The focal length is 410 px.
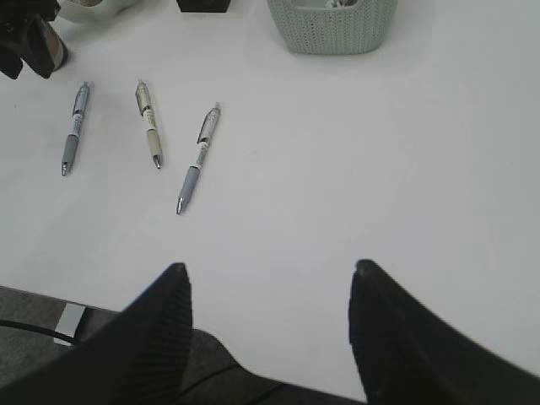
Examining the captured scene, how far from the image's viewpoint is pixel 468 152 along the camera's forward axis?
1.341ft

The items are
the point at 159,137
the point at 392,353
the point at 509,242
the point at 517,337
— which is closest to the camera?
the point at 392,353

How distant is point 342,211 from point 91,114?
348mm

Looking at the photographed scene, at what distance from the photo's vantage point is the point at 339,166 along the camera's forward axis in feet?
1.402

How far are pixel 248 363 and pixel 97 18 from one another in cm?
53.5

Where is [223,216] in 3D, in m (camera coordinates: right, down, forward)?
(-0.050, 0.030, 0.423)

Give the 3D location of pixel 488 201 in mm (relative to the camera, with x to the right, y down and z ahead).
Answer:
(198, 13, 380)

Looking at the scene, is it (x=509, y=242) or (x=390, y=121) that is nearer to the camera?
(x=509, y=242)

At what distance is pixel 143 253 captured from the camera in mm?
419

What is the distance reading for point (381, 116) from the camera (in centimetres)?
45.0

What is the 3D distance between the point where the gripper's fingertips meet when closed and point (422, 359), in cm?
5.7

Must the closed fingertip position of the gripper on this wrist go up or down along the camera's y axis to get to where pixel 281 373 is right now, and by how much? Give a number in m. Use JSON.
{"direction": "down", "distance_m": 0.127}

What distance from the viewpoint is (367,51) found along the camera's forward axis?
0.502 metres

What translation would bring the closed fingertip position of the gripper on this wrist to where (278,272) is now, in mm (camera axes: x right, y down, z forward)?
(8, 54, 261)

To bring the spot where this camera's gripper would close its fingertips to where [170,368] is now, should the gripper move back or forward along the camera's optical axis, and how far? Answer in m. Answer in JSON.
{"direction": "back", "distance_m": 0.024}

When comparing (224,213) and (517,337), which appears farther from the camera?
(224,213)

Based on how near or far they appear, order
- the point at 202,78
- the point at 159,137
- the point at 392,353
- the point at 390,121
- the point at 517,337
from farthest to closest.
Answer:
the point at 202,78
the point at 159,137
the point at 390,121
the point at 517,337
the point at 392,353

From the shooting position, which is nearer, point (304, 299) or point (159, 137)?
point (304, 299)

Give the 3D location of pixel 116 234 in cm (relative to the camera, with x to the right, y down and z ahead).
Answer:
(-16.2, 5.0, 43.6)

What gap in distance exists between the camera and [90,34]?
62.2 cm

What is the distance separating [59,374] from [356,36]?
46.8 cm

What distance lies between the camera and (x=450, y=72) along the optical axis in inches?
18.22

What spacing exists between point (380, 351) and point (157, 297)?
0.052 metres

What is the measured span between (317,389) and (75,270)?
0.264 metres

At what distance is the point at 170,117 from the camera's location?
50.6 cm

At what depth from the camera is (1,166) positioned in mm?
516

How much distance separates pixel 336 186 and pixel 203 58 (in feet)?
0.873
